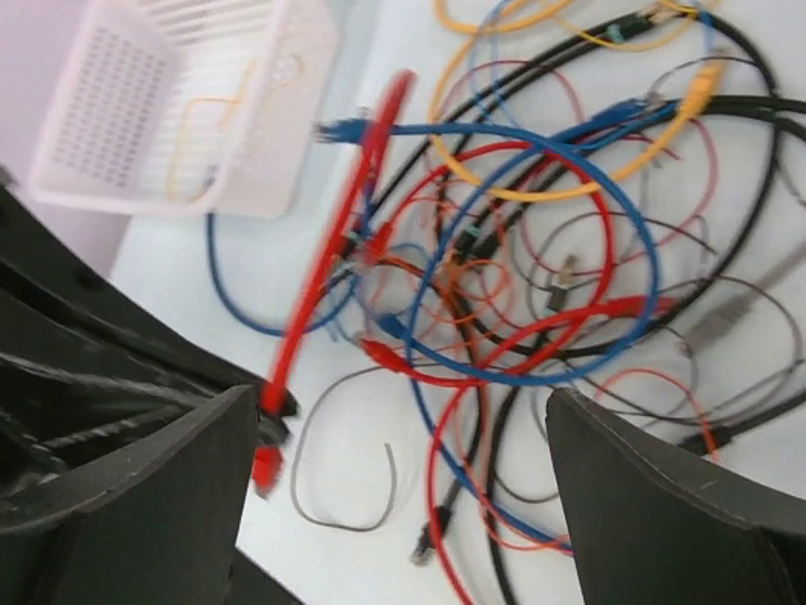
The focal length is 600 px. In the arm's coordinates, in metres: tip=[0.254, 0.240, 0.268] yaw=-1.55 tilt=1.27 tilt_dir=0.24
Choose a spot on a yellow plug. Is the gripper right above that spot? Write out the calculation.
Yellow plug: pixel (703, 86)
Where the gripper would land: (657, 466)
Error right in the picture ≈ 0.062 m
Error up in the picture ≈ 0.213 m
Picture right, in the arm's axes = (cos(yaw), sin(yaw)) = (cos(-1.55), sin(-1.55)) = (0.021, -1.000)
Picture up, in the arm's axes = (-sin(yaw), cos(yaw)) = (1.000, 0.021)
Move = error right · picture right + error up · picture up = 0.062 · (0.021, -1.000) + 0.213 · (1.000, 0.021) = (0.214, -0.058) m
Goal = tip + move = (0.254, 0.240) + (0.214, -0.058) = (0.468, 0.182) m
Length of the move = √(0.214² + (-0.058)²) = 0.222 m
Lined up (within 0.02 m)? 0.222 ≥ 0.02, so no
